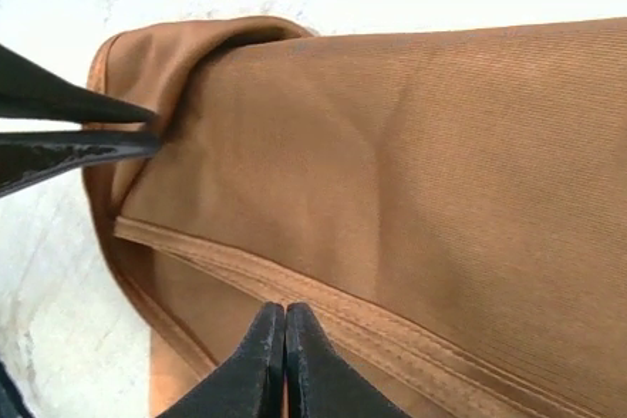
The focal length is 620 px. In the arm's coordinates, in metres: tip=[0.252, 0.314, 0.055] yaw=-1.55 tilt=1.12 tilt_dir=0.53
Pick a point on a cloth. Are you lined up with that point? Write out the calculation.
Cloth: at (558, 206)
Going straight down, the gripper lands at: (379, 305)
Error right in the image: about 0.051 m
Error up in the image: about 0.025 m
Image right, in the arm's axes = (cos(yaw), sin(yaw)) = (cos(-1.55), sin(-1.55)) = (0.021, -1.000)
Image up, in the arm's axes = (-sin(yaw), cos(yaw)) = (1.000, 0.021)
Move = error right * image right + error up * image up = 0.051 * (0.021, -1.000) + 0.025 * (1.000, 0.021) = (0.026, -0.050) m
New position = tip + move = (0.252, 0.314) + (0.026, -0.050) = (0.278, 0.264) m
Length of the move = sqrt(0.026^2 + (-0.050)^2) = 0.056 m
Lined up (within 0.02 m)? 0.056 >= 0.02, so no
